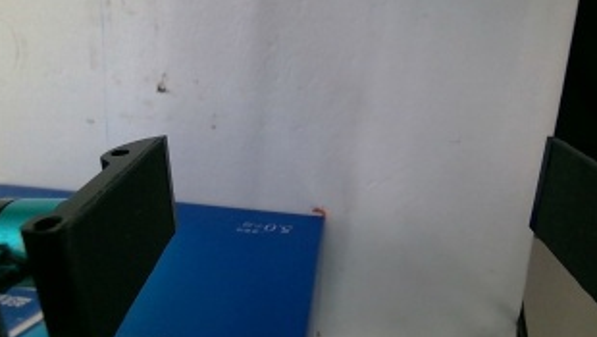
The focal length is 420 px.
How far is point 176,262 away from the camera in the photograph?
21.9cm

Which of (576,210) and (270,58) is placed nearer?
(576,210)

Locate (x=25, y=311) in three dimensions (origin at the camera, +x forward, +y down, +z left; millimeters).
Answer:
(169, 55, 106)

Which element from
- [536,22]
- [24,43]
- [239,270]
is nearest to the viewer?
[239,270]

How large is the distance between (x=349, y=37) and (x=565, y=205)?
19.2cm

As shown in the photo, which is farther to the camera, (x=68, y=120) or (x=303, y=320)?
(x=68, y=120)

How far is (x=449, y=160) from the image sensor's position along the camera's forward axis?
0.270 meters

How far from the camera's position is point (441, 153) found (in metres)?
0.269

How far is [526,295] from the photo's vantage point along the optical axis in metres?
0.311

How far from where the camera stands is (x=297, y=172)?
0.284m

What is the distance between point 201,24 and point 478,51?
17.6 centimetres

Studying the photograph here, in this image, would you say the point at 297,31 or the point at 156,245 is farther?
the point at 297,31

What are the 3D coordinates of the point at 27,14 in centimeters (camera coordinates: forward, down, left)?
(27.9, -10.3, 18.0)

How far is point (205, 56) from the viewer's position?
0.892ft

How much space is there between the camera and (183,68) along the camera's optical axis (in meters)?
0.276

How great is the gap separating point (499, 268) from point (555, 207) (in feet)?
0.705

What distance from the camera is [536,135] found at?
0.851 feet

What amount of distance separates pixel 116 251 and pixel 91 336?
0.048 feet

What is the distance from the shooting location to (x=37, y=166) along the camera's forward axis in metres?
0.306

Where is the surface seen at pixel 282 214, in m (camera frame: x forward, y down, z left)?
(0.287, 0.031, 0.011)

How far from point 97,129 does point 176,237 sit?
0.107 metres

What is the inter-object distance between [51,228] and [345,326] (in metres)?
0.271

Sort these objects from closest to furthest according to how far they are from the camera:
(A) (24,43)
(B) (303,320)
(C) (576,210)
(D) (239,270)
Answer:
(C) (576,210) → (B) (303,320) → (D) (239,270) → (A) (24,43)
